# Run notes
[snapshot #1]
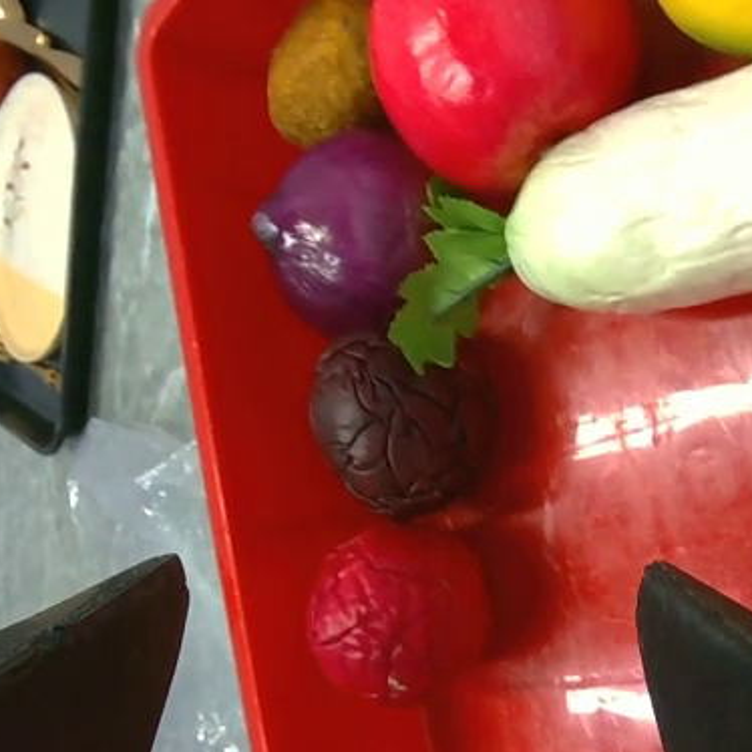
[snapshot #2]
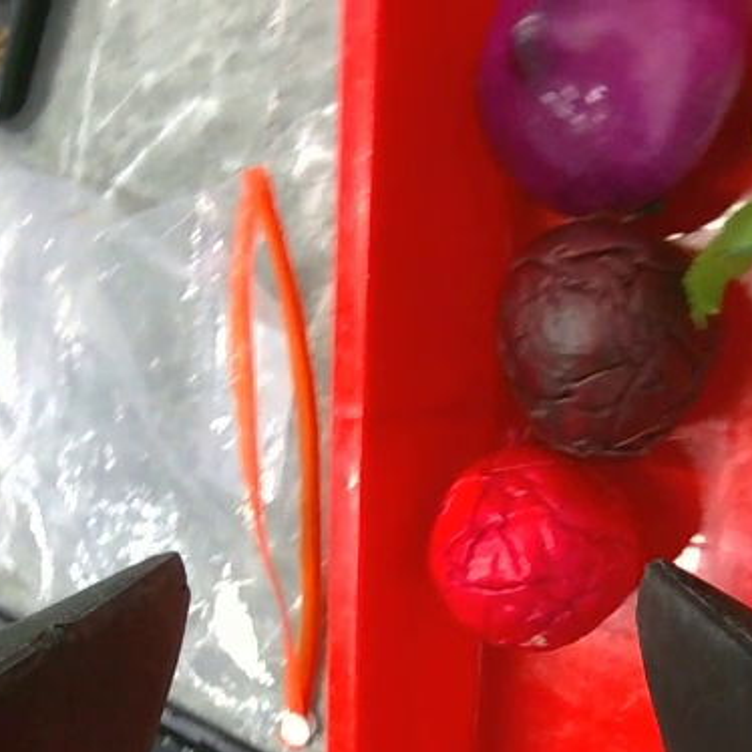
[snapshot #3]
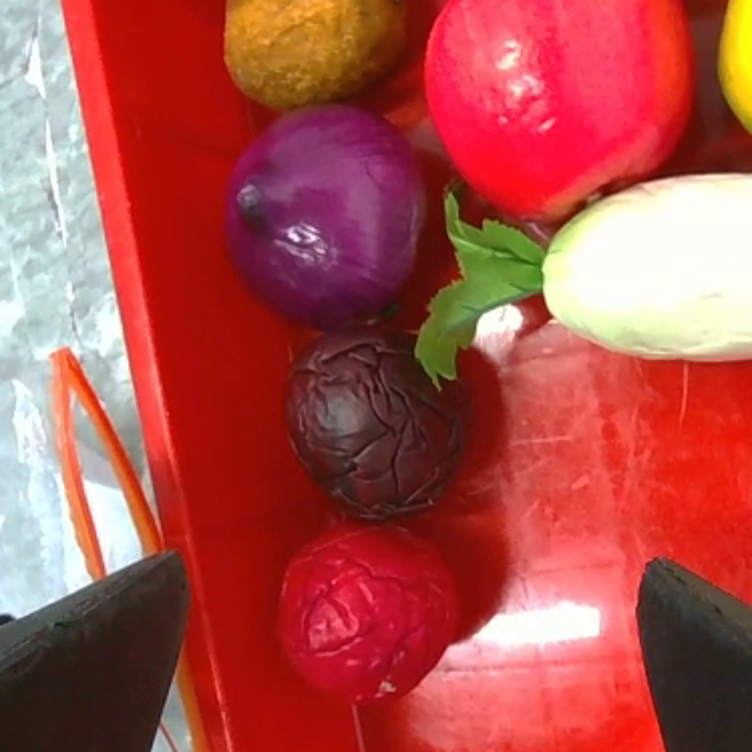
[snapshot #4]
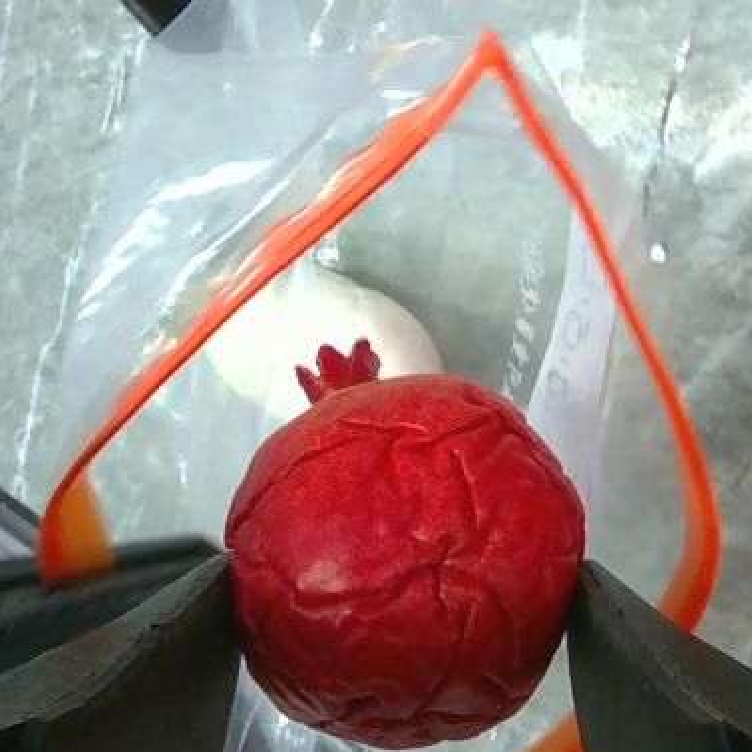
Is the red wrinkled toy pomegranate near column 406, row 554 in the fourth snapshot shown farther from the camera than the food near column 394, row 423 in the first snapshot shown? no
